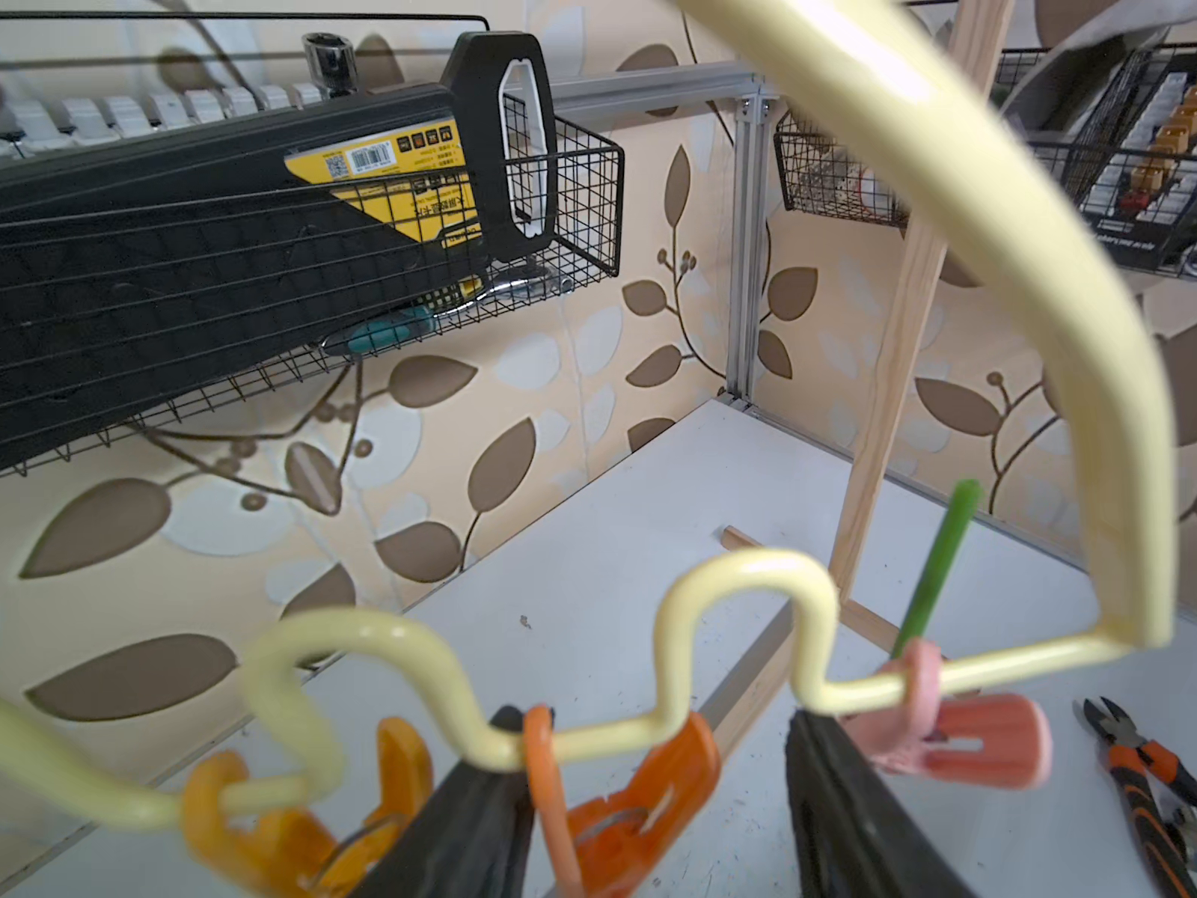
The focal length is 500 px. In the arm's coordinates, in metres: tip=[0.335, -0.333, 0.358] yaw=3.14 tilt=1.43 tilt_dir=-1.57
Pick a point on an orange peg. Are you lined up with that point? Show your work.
Orange peg: at (640, 786)
Going straight down, the gripper lands at: (665, 730)
Error right in the picture ≈ -0.006 m
Error up in the picture ≈ -0.004 m
Picture right, in the arm's axes = (cos(yaw), sin(yaw)) = (cos(3.14), sin(3.14)) = (-1.000, 0.002)
Picture up, in the arm's axes = (-sin(yaw), cos(yaw)) = (-0.002, -1.000)
Move = error right * picture right + error up * picture up = -0.006 * (-1.000, 0.002) + (-0.004) * (-0.002, -1.000) = (0.006, 0.004) m
Target = tip + move = (0.335, -0.333) + (0.006, 0.004) = (0.341, -0.329) m
Length of the move = sqrt(0.006^2 + 0.004^2) = 0.007 m
Lined up (within 0.02 m)? 0.007 < 0.02, so yes
